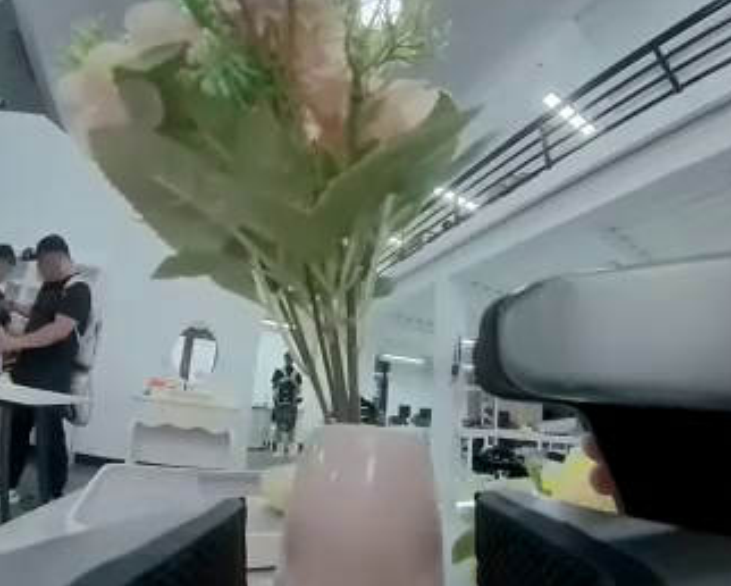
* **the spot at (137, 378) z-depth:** 8.9 ft.
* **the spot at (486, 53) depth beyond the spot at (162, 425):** 3.0 ft.
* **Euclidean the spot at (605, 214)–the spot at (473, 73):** 9.0 ft.
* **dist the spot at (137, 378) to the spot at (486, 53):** 16.6 ft.
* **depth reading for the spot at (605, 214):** 7.0 ft.
